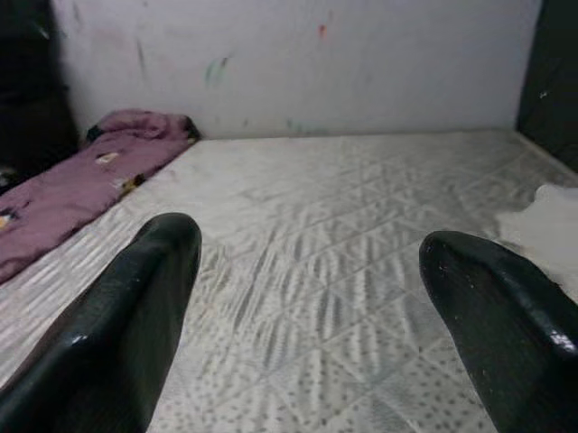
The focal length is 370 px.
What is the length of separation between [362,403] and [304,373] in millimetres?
88

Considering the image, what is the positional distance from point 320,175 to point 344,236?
13.90 inches

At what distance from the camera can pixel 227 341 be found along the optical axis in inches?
22.59

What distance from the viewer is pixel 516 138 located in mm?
1250

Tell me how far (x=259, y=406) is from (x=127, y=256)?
1.539ft

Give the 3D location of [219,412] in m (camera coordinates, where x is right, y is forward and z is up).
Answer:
(-0.094, 0.471, -0.256)

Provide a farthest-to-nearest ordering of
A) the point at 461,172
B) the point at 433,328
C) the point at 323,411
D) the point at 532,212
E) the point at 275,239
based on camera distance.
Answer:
the point at 461,172
the point at 275,239
the point at 532,212
the point at 433,328
the point at 323,411

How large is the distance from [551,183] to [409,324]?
66.7 centimetres

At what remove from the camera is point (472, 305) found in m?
0.078

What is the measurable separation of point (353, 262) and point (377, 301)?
11.4cm

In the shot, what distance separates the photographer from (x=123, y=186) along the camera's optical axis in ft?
3.660

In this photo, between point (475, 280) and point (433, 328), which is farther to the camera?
point (433, 328)

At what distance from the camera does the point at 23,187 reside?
3.917 feet

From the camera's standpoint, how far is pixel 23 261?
2.666 feet

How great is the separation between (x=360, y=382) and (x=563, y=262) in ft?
1.170

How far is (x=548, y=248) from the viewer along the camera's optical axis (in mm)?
589

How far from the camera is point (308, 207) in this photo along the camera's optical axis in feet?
3.074

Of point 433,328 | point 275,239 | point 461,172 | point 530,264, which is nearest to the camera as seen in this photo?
point 530,264

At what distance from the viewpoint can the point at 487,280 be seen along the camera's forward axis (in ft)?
0.240

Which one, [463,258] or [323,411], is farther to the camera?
[323,411]

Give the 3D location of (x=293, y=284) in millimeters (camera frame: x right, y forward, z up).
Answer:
(4, 681, -128)

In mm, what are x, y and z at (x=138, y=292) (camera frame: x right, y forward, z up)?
(-28, 66, -14)

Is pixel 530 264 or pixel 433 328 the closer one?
pixel 530 264
